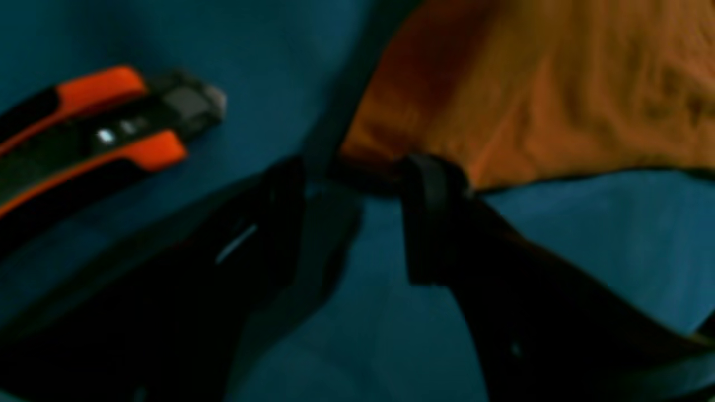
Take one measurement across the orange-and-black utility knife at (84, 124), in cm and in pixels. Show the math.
Real span ≈ 3.2 cm
Endpoints: (62, 83), (119, 189)
Apparent span = √((119 - 62)² + (189 - 83)²) = 120 px
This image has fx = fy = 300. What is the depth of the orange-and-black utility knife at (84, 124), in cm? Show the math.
Distance = focal length · real span / apparent span = 300 · 3.2 / 120 = 8.0 cm
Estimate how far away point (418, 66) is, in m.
0.123
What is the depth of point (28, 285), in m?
0.094
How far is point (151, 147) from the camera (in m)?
0.087
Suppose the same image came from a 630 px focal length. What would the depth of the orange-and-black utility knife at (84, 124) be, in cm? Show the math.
Distance = focal length · real span / apparent span = 630 · 3.2 / 120 = 16.8 cm
